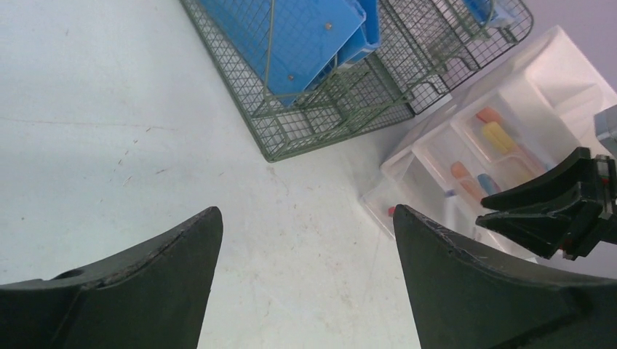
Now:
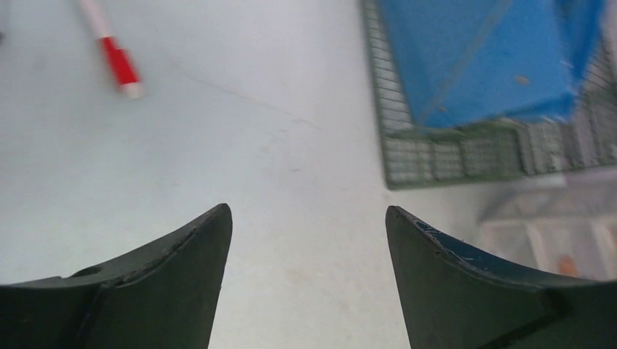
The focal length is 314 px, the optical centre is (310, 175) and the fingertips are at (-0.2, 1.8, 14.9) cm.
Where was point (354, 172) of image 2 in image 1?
[227, 157]
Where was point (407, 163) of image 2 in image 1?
[283, 134]
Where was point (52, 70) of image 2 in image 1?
out of view
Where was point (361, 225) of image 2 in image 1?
[252, 200]
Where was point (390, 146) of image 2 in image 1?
[258, 125]
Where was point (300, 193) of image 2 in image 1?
[172, 190]
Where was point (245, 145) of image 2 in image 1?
[96, 164]
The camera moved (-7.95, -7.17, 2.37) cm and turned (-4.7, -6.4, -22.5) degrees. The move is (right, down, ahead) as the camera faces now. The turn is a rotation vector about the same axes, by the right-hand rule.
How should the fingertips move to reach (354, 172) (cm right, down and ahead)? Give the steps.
In image 1: (227, 157)
Lens distortion: small
Corrected for the turn = (227, 157) rotated by (4.7, 6.4, 22.5) degrees = (280, 109)
Parallax in x = 280 - 354 = -74 px
Pixels from centre = 280 - 310 = -30 px
Depth = (focal length * move right - pixels from centre * move ahead) / parallax = (314 * (-7.95) - (-30) * 2.37) / (-74) = (-2496.3 - (-71.1)) / (-74) = -2425.2 / (-74) = 32.8 cm
Right of the camera = (x - centre x) * depth / focal length = (354 - 310) * 32.8 / 314 = 4.6 cm
Down from the camera = (y - centre y) * depth / focal length = (172 - 175) * 32.8 / 314 = -0.3 cm
Offset = (right, down, depth) - fingertips = (4.6, -0.3, 32.8) - (-0.2, 1.8, 14.9) = (4.8, -2.1, 17.9) cm
Between the fingers? no
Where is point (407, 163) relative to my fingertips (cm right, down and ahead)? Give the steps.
In image 1: (283, 134)
Lens distortion: small
Corrected for the turn = (283, 134) rotated by (4.7, 6.4, 22.5) degrees = (340, 108)
Parallax in x = 340 - 407 = -67 px
Pixels from centre = 340 - 310 = 30 px
Depth = (focal length * move right - pixels from centre * move ahead) / parallax = (314 * (-7.95) - 30 * 2.37) / (-67) = (-2496.3 - 71.1) / (-67) = -2567.4 / (-67) = 38.3 cm
Right of the camera = (x - centre x) * depth / focal length = (407 - 310) * 38.3 / 314 = 11.8 cm
Down from the camera = (y - centre y) * depth / focal length = (163 - 175) * 38.3 / 314 = -1.5 cm
Offset = (right, down, depth) - fingertips = (11.8, -1.5, 38.3) - (-0.2, 1.8, 14.9) = (12.0, -3.3, 23.4) cm
Between the fingers? no
